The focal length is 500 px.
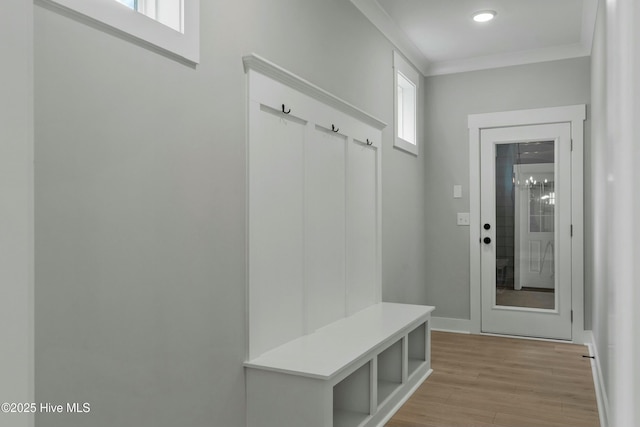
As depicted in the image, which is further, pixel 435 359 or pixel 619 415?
pixel 435 359

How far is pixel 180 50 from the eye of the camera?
1808 mm

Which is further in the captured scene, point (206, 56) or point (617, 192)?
point (206, 56)

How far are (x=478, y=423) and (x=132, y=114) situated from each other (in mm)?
2369

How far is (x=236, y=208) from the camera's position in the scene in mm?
2135

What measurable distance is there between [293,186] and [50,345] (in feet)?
4.84

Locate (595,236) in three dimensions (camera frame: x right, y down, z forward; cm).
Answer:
(207, 17, 374)

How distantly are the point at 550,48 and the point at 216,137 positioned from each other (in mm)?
3815

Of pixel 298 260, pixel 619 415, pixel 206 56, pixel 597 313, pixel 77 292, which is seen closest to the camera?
pixel 619 415

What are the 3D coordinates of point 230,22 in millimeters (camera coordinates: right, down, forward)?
(-381, -812, 2115)

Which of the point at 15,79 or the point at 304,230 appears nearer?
the point at 15,79

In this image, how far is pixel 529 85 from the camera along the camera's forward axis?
15.5ft

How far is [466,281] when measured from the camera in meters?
4.96

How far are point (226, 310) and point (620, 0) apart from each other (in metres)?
1.82

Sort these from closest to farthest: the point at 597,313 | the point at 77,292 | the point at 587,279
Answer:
the point at 77,292
the point at 597,313
the point at 587,279

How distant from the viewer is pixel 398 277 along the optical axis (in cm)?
429

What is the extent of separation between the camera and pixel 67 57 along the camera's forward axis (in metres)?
1.39

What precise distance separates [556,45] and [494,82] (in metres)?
0.61

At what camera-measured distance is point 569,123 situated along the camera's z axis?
456 centimetres

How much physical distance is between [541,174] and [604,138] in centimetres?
201

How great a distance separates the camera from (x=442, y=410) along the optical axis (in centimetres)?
294

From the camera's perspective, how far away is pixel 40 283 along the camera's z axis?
4.29ft

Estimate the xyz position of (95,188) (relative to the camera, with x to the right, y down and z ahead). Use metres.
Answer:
(-0.67, -0.07, 1.47)
